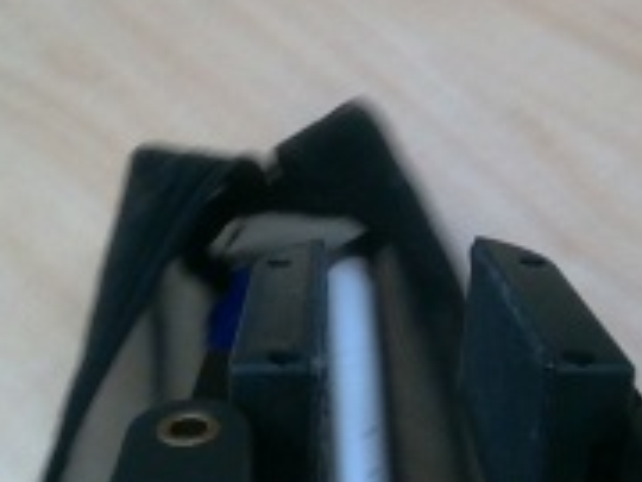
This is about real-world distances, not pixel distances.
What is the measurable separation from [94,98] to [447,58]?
12.7 centimetres

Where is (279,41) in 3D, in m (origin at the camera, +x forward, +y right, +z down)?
(0.287, -0.015, -0.073)

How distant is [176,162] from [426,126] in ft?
0.350

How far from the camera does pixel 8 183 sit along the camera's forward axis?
0.872 ft

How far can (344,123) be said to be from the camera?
7.37 inches

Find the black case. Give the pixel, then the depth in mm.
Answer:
(144, 230), 170 mm

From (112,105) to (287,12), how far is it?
0.074 m

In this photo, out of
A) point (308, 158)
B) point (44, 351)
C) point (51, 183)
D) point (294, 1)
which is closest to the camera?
point (308, 158)

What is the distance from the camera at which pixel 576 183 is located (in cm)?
24.4

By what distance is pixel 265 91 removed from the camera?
0.905 feet

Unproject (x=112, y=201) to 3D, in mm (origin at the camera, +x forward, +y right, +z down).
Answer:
(257, -69, -13)

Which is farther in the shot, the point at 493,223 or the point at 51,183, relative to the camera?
the point at 51,183

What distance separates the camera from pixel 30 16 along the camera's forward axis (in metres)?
0.308

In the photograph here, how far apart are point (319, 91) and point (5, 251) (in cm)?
11.8

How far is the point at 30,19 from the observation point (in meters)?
0.306

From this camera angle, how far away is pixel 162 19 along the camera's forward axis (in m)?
0.299

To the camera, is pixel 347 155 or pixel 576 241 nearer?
pixel 347 155

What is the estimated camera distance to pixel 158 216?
171 millimetres

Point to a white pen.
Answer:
(362, 451)
